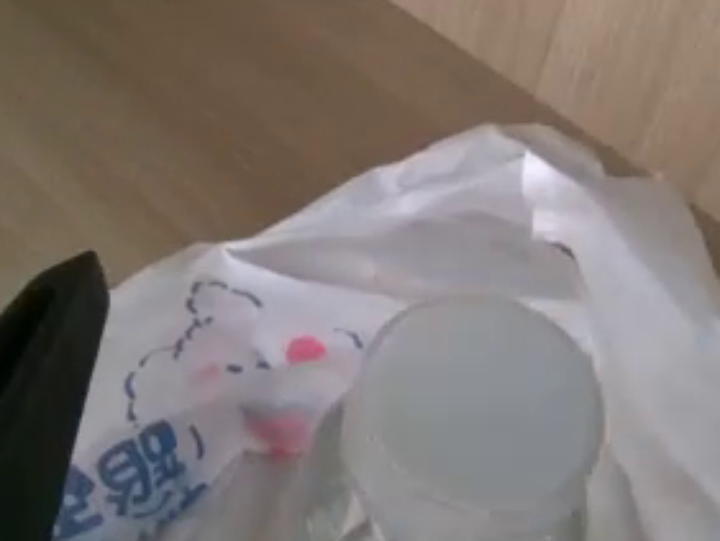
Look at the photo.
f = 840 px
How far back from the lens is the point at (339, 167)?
Around 16.2 in
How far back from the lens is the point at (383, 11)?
Around 18.4 in
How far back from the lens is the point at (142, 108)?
Around 16.6 in
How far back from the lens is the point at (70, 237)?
Around 14.8 in
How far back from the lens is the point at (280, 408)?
Around 12.1 in
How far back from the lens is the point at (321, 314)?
Around 11.4 in
